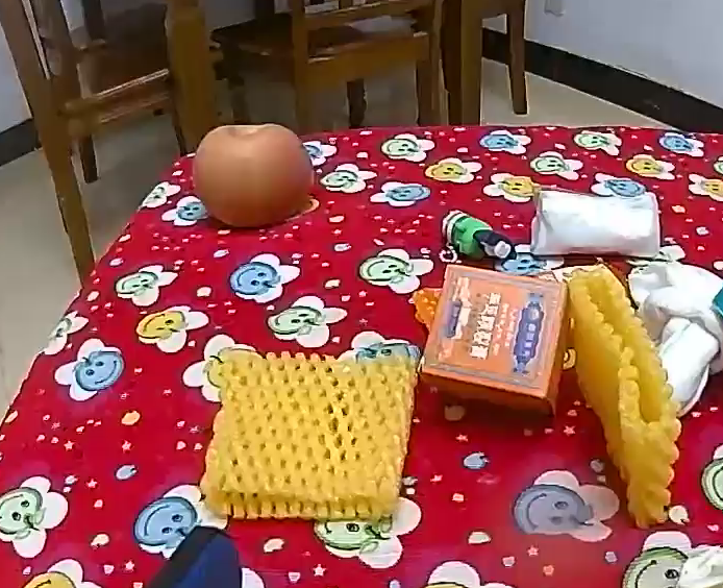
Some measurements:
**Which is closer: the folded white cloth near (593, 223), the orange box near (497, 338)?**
orange box

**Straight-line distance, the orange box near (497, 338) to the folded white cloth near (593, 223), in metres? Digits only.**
0.133

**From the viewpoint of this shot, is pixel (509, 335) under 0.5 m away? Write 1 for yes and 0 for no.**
1

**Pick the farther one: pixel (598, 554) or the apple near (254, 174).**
apple near (254, 174)

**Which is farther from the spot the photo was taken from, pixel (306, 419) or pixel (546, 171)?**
pixel (546, 171)

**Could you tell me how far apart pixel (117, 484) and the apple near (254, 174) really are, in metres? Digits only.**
0.203

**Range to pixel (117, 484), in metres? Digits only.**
0.245

